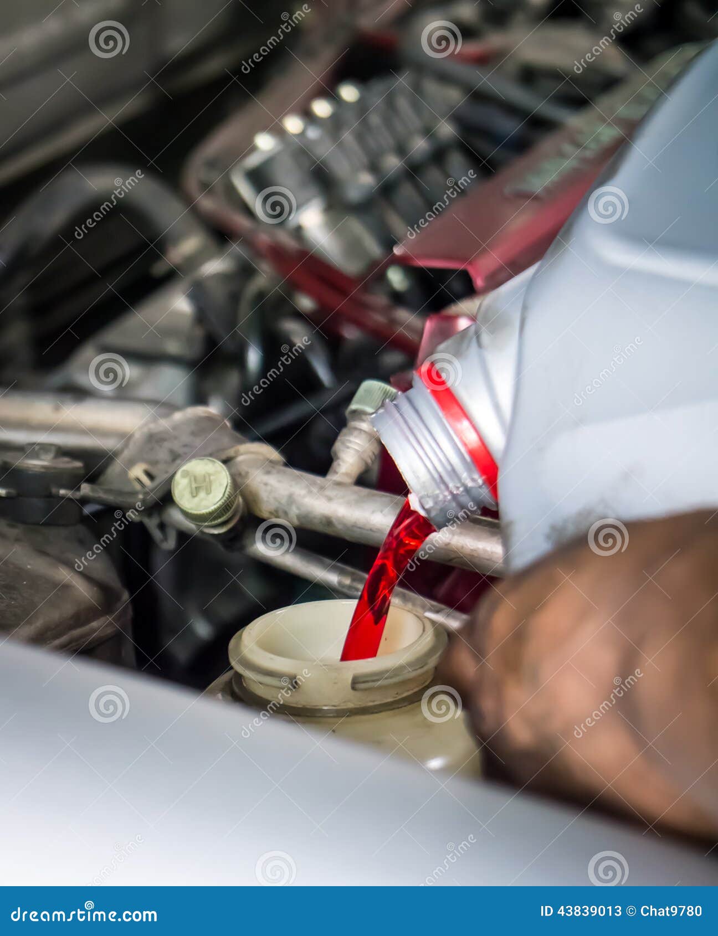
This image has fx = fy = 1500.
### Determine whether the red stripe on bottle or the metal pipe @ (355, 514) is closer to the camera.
The red stripe on bottle.

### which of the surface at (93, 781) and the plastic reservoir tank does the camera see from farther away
The plastic reservoir tank.

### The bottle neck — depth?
401 millimeters.

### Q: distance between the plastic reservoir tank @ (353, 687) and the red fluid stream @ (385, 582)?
54 millimeters.

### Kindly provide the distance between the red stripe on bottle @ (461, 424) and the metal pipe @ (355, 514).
75 millimeters.

